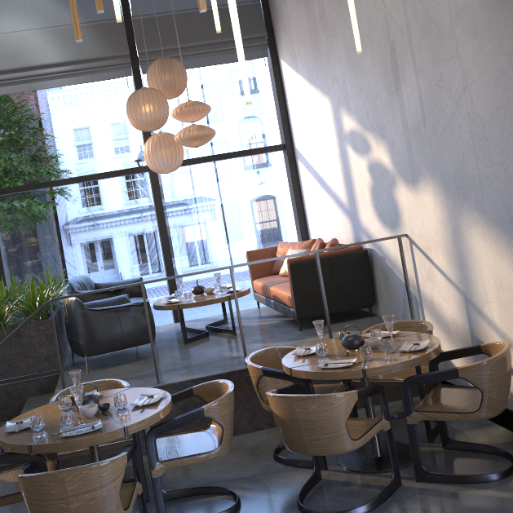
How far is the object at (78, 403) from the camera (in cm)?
433.7
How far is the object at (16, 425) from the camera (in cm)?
450.3
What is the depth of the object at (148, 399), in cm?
460.1
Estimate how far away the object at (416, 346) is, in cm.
481.9
